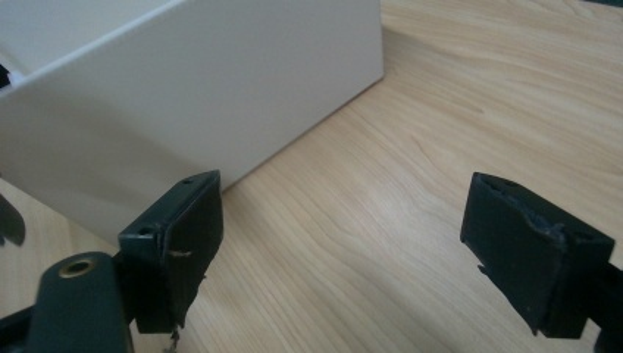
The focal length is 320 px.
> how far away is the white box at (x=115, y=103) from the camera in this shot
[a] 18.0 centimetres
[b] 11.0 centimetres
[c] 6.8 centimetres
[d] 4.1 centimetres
a
